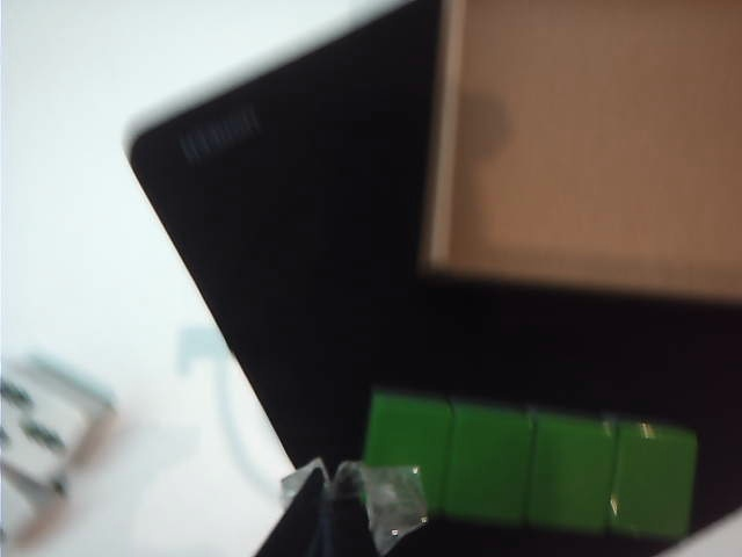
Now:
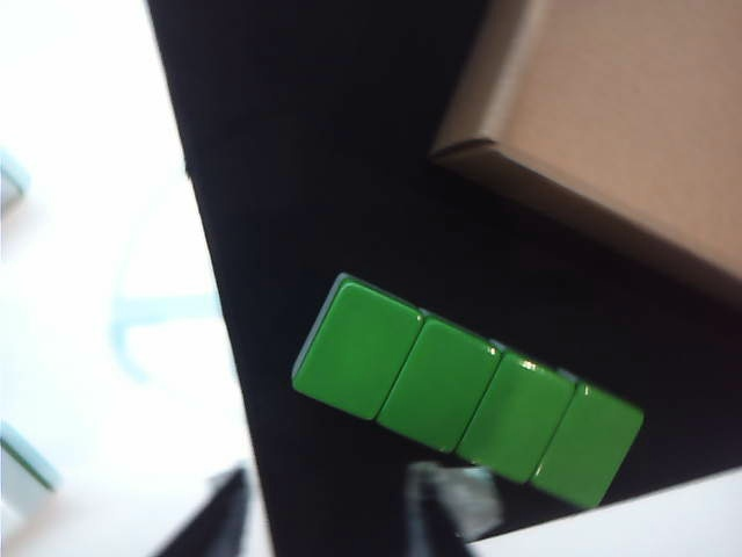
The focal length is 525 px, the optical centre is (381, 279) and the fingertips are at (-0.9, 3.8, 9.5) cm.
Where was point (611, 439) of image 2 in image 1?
[672, 469]
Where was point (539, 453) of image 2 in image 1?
[605, 500]
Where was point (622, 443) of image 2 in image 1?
[684, 471]
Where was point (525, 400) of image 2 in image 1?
[573, 459]
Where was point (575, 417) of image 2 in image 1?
[628, 460]
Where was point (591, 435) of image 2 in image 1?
[651, 471]
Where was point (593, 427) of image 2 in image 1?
[649, 463]
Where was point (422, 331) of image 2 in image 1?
[456, 427]
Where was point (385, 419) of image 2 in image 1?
[452, 508]
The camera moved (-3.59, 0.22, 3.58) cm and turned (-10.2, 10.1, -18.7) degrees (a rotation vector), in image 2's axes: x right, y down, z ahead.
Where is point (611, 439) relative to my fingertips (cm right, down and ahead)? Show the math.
Same point in image 1: (672, 469)
Lens distortion: small
With the camera's turn undone = (672, 469) rotated by (10.2, -10.1, 18.7) degrees = (499, 420)
Disparity in x = 499 − 611 = -112 px
Pixels from centre = 499 − 381 = 118 px
Depth = (focal length × move right − pixels from centre × move ahead) ÷ disparity = (525 × (-3.59) − 118 × 3.58) ÷ (-112) = (-1884.75 − 422.44) ÷ (-112) = -2307.19 ÷ (-112) = 20.6 cm
Right of the camera = (x − centre x) × depth ÷ focal length = (611 − 381) × 20.6 ÷ 525 = 9.0 cm
Down from the camera = (y − centre y) × depth ÷ focal length = (439 − 279) × 20.6 ÷ 525 = 6.3 cm
Offset = (right, down, depth) − fingertips = (9.0, 6.3, 20.6) − (-0.9, 3.8, 9.5) = (9.9, 2.5, 11.1) cm
Between the fingers? no
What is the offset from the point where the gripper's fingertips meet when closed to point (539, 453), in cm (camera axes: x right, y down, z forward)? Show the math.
Same point in image 1: (605, 500)
Lens distortion: small
With the camera's turn undone = (605, 500) rotated by (10.2, -10.1, 18.7) degrees = (435, 429)
Disparity in x = 435 − 539 = -104 px
Pixels from centre = 435 − 381 = 54 px
Depth = (focal length × move right − pixels from centre × move ahead) ÷ disparity = (525 × (-3.59) − 54 × 3.58) ÷ (-104) = (-1884.75 − 193.32) ÷ (-104) = -2078.07 ÷ (-104) = 20.0 cm
Right of the camera = (x − centre x) × depth ÷ focal length = (539 − 381) × 20.0 ÷ 525 = 6.0 cm
Down from the camera = (y − centre y) × depth ÷ focal length = (453 − 279) × 20.0 ÷ 525 = 6.6 cm
Offset = (right, down, depth) − fingertips = (6.0, 6.6, 20.0) − (-0.9, 3.8, 9.5) = (6.9, 2.8, 10.5) cm
Between the fingers? no
